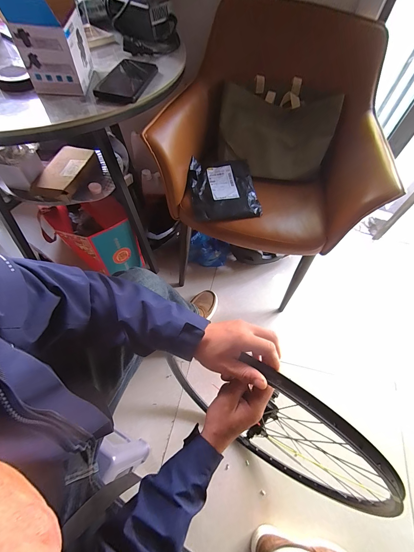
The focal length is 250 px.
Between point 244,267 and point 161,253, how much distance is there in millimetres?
382

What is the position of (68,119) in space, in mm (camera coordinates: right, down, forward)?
(-228, -258, 438)

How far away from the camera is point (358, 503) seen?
500 millimetres

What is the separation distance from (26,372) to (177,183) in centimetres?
57.9

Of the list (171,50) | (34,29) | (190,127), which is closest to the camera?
(34,29)

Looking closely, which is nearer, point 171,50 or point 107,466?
point 107,466

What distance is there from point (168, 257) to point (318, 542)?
103.4 centimetres

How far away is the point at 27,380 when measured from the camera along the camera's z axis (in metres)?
0.222

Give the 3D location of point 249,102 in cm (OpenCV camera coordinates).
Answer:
(12.5, -49.6, 73.0)

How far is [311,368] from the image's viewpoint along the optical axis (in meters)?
0.917

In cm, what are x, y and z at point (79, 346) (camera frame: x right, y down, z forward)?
(-21.0, 11.9, 42.0)

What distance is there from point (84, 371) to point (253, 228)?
1.715 feet

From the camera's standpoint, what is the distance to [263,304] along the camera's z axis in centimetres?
105.6

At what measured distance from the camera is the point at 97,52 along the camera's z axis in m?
0.591

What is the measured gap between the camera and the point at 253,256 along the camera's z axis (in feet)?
3.340

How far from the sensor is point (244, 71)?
0.749 meters

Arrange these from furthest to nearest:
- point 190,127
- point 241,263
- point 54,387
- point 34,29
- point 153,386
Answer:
1. point 241,263
2. point 153,386
3. point 190,127
4. point 34,29
5. point 54,387

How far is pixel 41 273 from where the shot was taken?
13.92 inches

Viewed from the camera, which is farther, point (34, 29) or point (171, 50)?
point (171, 50)

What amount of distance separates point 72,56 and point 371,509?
990mm

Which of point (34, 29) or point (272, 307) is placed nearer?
point (34, 29)

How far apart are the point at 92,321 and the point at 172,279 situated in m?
0.686

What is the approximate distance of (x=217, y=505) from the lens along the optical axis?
698 mm
